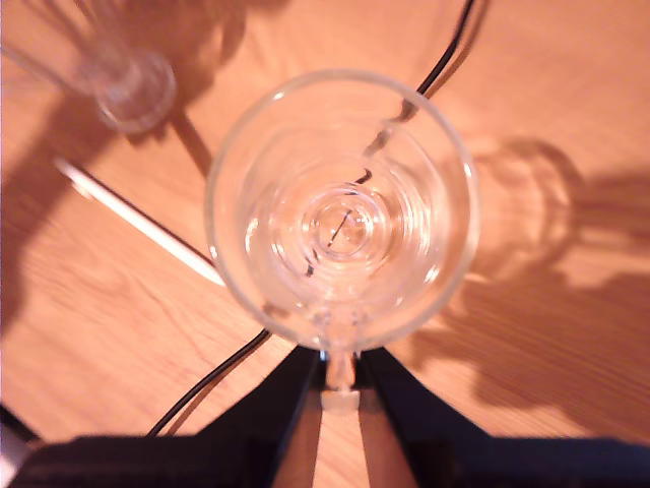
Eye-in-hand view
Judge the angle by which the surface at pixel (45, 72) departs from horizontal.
~0°
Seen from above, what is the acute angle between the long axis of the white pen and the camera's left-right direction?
~32°
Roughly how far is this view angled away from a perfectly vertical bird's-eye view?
~17°
